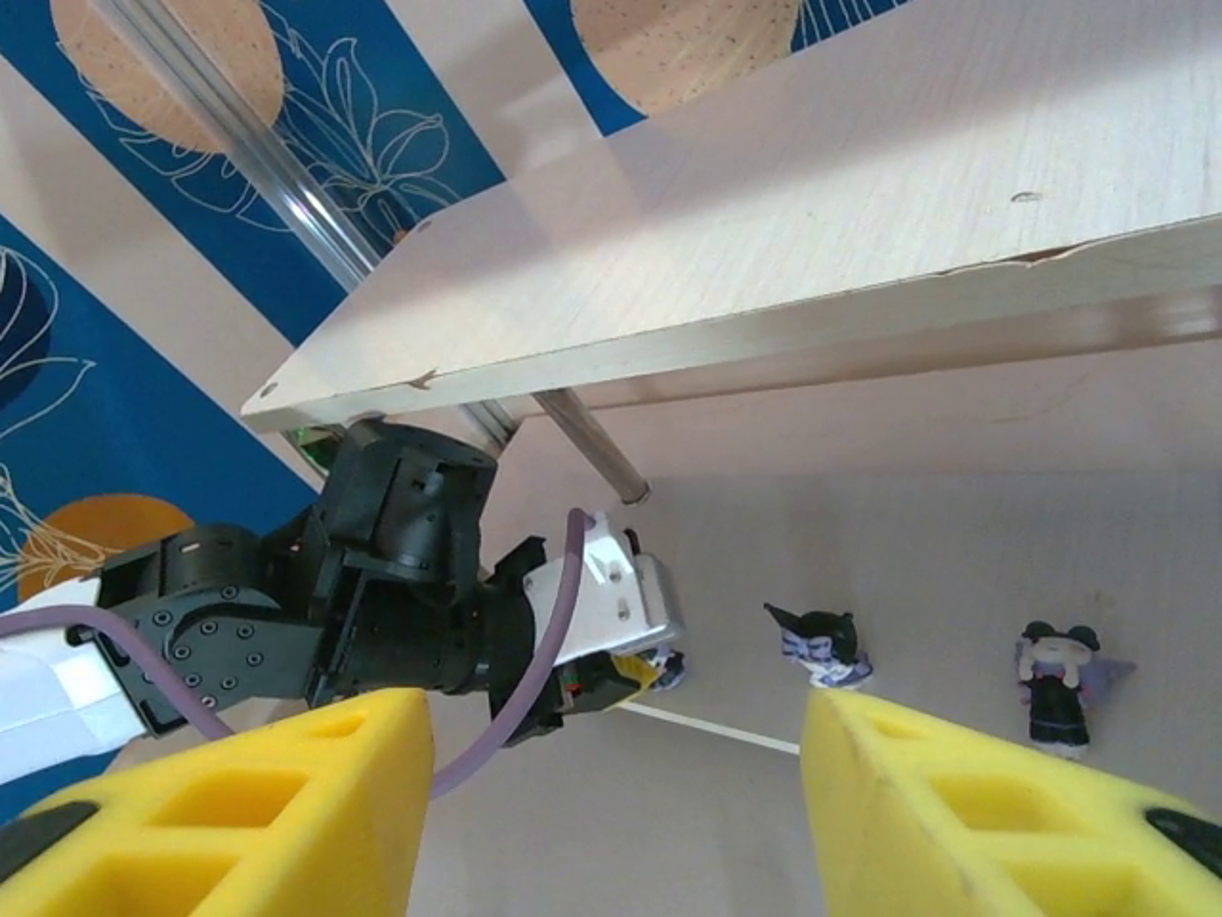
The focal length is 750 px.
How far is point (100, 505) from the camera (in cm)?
69.7
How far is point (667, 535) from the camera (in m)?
0.596
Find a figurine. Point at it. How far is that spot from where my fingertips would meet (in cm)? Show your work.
Where the fingertips would meet: at (618, 726), depth ~ 9.4 cm
Figurine: at (821, 639), depth ~ 39.4 cm
Ahead = object depth - fingertip depth = 39.4 - 9.4 = 30.0 cm
Right of the fingertips ~ 11.2 cm
Down from the fingertips ~ 6.1 cm
Total distance = sqrt(ahead**2 + right**2 + down**2) = sqrt(30.0**2 + 11.2**2 + 6.1**2) = 32.6 cm
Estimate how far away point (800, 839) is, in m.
0.443
